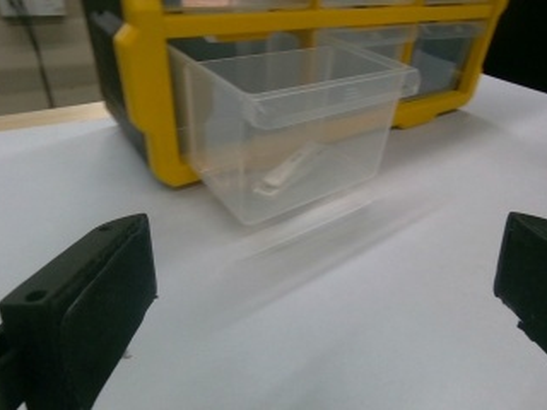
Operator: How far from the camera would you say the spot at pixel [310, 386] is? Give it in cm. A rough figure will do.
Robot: Roughly 17 centimetres from the viewpoint.
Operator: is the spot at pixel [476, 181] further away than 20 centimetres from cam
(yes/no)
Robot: yes
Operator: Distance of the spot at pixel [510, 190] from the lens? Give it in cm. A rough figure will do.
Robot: That's 31 centimetres.
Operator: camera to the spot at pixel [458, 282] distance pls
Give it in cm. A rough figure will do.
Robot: 22 centimetres from the camera.
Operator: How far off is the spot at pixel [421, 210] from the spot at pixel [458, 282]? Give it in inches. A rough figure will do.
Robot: About 3 inches.
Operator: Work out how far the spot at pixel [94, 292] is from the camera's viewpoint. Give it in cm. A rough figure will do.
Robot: 7 centimetres, roughly.
